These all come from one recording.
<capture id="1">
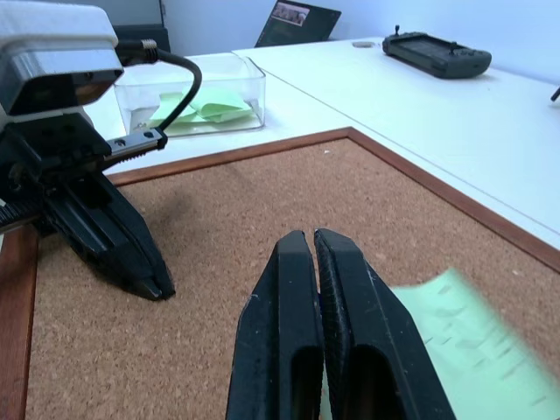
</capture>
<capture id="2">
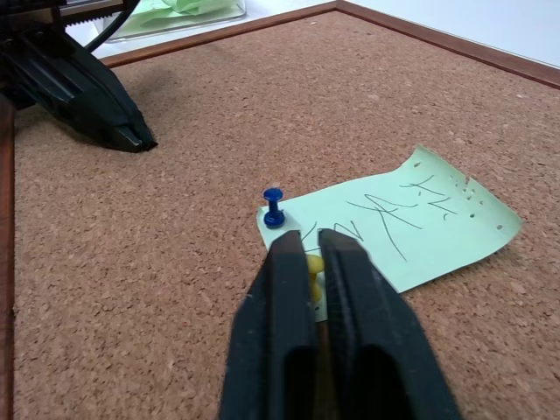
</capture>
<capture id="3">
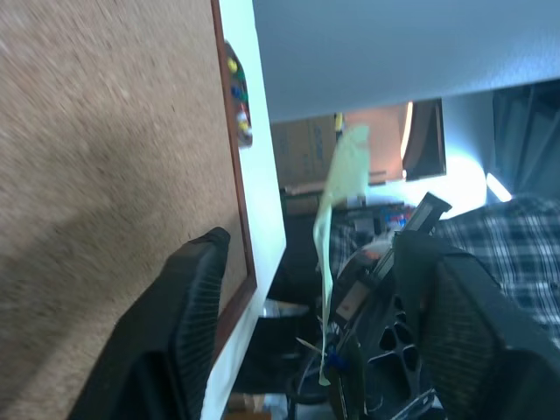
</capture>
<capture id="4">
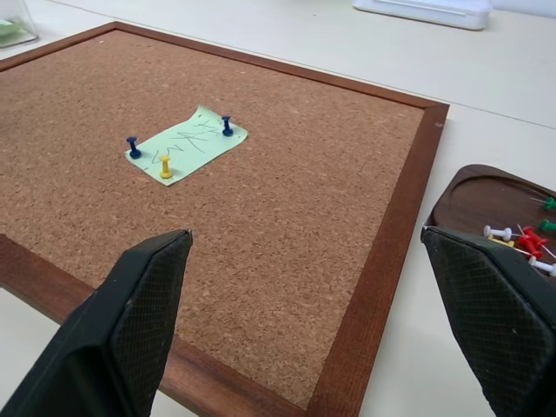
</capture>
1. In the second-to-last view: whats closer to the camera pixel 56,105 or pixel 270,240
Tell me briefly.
Looks like pixel 56,105.
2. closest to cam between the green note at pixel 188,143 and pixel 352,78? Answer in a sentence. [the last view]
The green note at pixel 188,143 is the nearer one.
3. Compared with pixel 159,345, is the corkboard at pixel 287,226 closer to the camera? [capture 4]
No
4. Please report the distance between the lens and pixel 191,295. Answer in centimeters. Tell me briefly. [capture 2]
Roughly 11 cm from the viewpoint.
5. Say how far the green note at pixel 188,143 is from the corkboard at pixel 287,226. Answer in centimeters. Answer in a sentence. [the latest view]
My estimate is 10 cm.
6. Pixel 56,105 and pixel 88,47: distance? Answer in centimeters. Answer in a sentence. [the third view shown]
I'd say 3 cm.
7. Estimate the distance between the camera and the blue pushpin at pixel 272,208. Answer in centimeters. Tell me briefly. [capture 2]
12 cm from the camera.
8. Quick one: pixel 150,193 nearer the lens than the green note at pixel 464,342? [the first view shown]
No
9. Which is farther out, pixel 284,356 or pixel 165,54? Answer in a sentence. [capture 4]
The more distant is pixel 165,54.
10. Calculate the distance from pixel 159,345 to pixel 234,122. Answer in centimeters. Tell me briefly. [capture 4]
About 22 cm, straight-line.
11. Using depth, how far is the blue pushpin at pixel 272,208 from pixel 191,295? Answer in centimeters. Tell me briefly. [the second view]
About 4 cm, straight-line.
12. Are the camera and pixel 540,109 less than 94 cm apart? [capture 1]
Yes
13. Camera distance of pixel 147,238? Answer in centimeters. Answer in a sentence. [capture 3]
It's 14 cm away.
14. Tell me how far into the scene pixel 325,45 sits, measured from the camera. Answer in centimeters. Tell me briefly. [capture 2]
About 25 cm.
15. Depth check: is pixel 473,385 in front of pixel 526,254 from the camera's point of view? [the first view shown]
Yes
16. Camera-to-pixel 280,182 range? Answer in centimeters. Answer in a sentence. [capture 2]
Pixel 280,182 sits about 14 cm away.
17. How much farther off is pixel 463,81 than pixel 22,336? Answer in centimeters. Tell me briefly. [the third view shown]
Close to 77 cm.
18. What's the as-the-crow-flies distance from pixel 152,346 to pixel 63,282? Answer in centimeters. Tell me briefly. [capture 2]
roughly 4 cm
